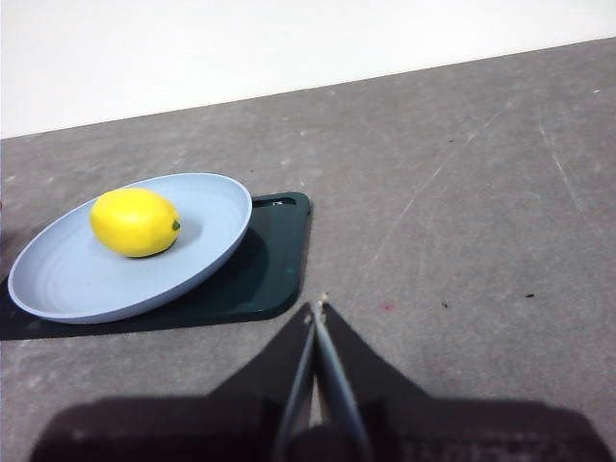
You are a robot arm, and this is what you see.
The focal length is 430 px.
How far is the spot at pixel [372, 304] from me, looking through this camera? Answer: Around 29.3 centimetres.
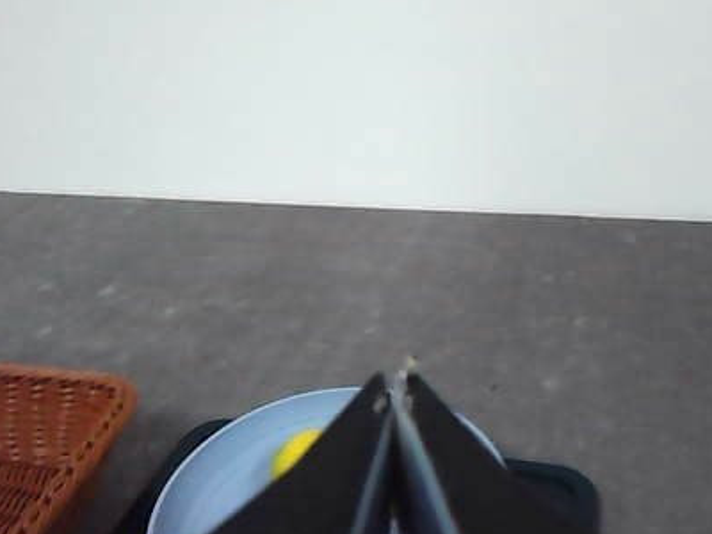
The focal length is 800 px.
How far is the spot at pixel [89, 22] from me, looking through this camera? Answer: Around 84.7 centimetres.
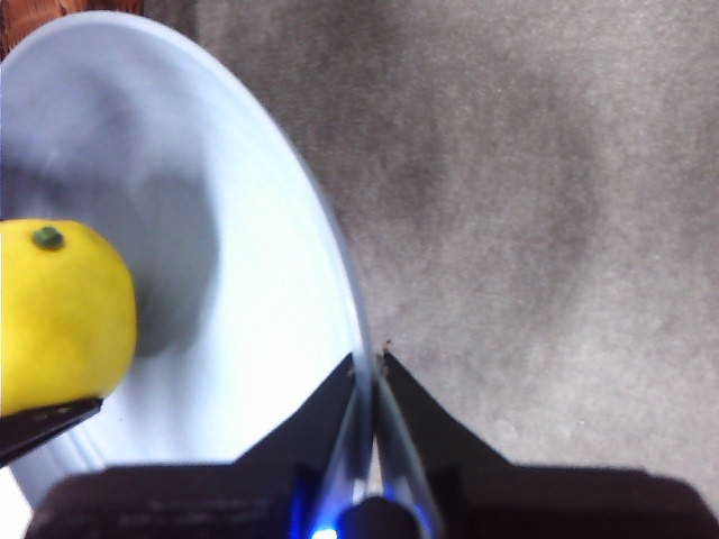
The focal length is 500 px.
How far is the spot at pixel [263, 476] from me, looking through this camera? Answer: Around 5.7 centimetres.
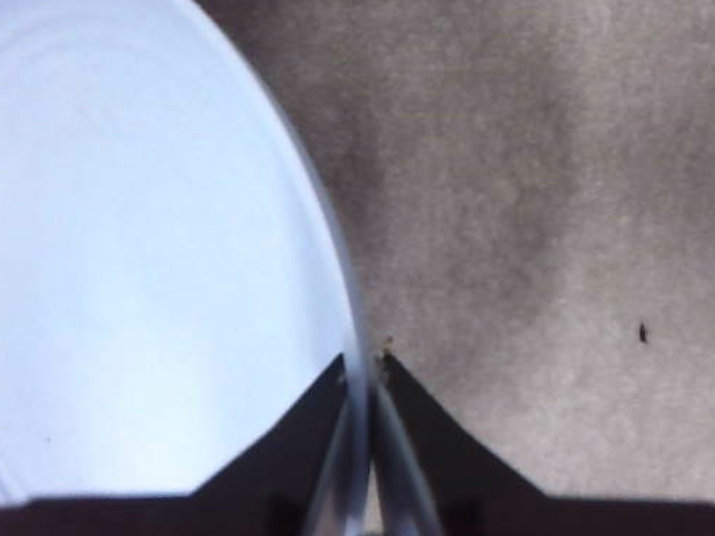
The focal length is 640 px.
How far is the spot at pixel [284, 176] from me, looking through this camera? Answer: Around 14.5 centimetres.
